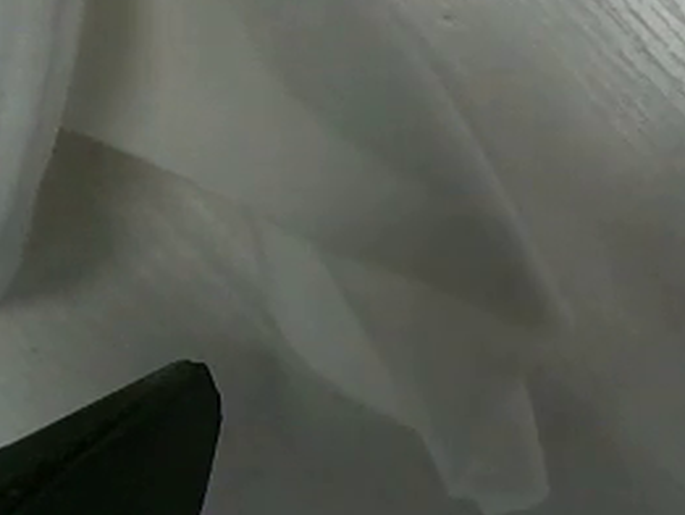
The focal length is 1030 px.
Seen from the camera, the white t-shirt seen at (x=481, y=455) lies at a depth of 18.0 centimeters.
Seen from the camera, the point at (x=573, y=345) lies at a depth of 17.4 centimeters.
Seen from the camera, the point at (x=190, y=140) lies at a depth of 16.8 centimeters.
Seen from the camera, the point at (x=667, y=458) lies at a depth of 17.5 centimeters.
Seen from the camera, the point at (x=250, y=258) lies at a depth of 18.1 centimeters.
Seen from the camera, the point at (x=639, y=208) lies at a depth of 16.7 centimeters.
